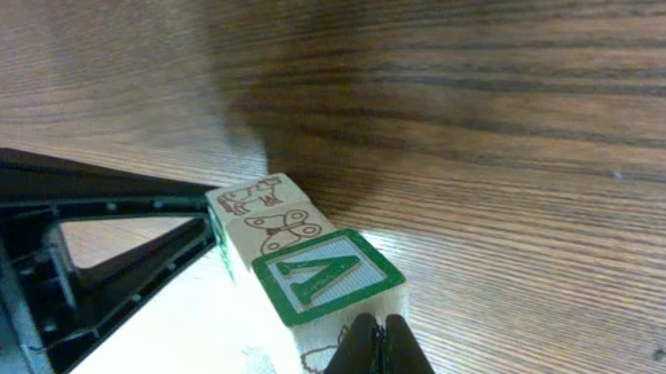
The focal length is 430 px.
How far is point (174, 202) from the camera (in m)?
0.152
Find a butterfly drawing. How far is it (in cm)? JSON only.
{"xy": [287, 226], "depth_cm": 13.3}
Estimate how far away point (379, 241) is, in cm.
15.8
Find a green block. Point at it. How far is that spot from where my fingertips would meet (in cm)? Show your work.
Where the fingertips would meet: pixel (375, 335), depth ≈ 9.5 cm
Green block: pixel (324, 273), depth ≈ 10.8 cm
Forward = object depth - fingertip depth = 10.8 - 9.5 = 1.3 cm
Right of the fingertips ≈ -1.3 cm
Down from the fingertips ≈ -1.1 cm
Straight-line distance = √(forward² + right² + down²) = √(1.3² + (-1.3)² + (-1.1)²) = 2.1 cm
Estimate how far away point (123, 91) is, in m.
0.219
